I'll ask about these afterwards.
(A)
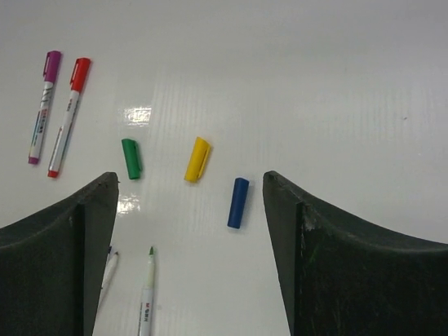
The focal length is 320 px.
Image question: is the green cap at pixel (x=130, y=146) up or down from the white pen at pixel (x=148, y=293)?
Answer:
up
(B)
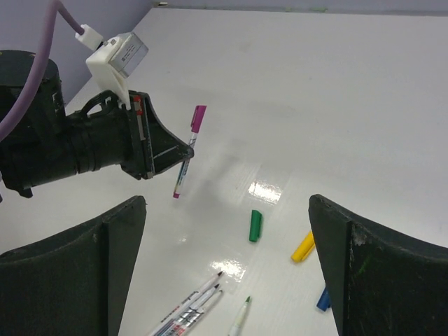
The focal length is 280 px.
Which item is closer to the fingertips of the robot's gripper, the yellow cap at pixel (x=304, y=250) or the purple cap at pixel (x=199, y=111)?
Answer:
the yellow cap
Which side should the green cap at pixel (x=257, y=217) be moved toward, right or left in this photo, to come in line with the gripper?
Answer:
left
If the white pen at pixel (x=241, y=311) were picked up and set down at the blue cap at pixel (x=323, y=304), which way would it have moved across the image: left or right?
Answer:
right
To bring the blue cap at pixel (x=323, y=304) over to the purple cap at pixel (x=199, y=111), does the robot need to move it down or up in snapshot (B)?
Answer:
up
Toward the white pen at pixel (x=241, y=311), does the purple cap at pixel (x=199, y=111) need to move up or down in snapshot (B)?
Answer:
down
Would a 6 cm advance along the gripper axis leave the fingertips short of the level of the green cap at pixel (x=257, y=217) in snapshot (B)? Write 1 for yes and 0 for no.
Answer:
1
